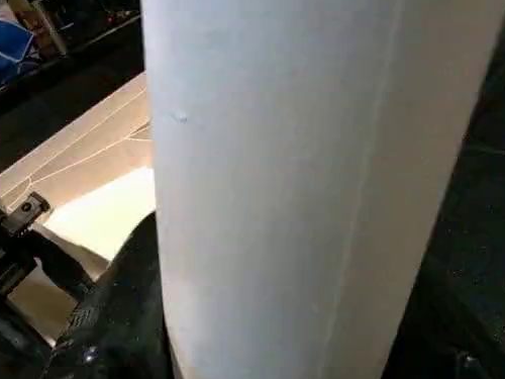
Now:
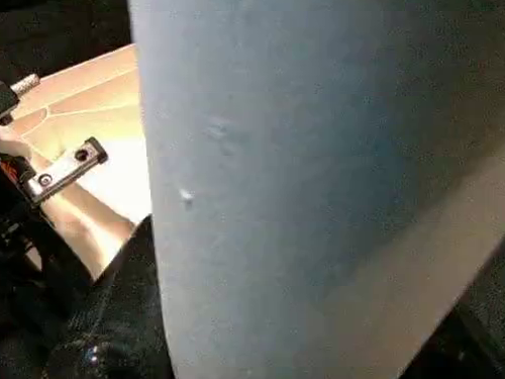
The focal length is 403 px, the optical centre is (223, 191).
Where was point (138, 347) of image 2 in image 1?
on the gripper
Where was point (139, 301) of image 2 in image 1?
on the gripper
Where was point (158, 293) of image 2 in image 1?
on the gripper
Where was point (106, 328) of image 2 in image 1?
on the gripper
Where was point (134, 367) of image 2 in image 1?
on the gripper
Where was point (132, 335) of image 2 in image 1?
on the gripper
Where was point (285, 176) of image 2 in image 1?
out of view
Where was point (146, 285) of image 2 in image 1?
on the gripper
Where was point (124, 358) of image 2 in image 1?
on the gripper
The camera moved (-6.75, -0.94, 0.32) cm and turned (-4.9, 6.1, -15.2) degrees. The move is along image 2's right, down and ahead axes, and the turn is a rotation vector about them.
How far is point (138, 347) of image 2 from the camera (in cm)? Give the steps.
Match in image 1: it moves with the camera, so can't triangulate
Estimated depth ~ 6.5 cm
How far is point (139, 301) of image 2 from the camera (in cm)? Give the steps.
Match in image 1: it moves with the camera, so can't triangulate
Estimated depth ~ 7.0 cm
